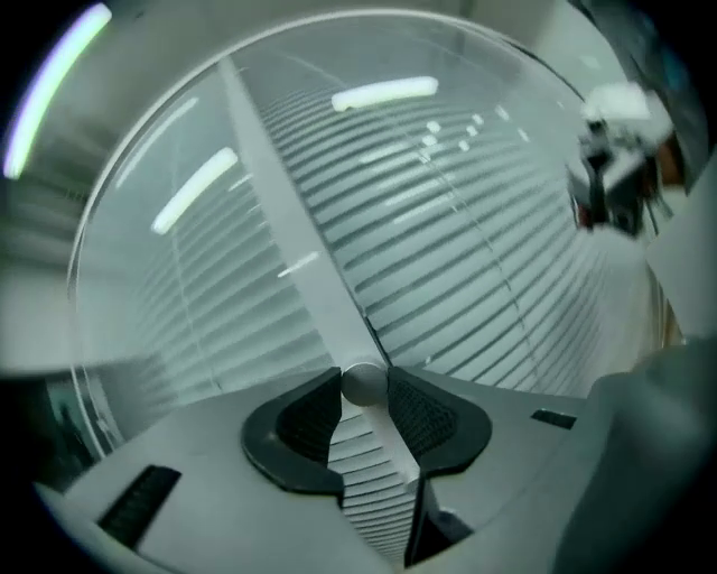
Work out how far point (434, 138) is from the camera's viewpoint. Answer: Approximately 7 inches.
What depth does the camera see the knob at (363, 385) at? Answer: Approximately 4 inches.
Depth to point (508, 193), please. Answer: Approximately 7 inches.
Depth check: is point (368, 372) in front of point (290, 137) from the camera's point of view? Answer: Yes.
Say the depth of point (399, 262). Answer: Approximately 7 inches.
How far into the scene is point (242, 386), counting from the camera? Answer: Approximately 6 inches.
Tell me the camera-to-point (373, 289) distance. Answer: Approximately 7 inches.
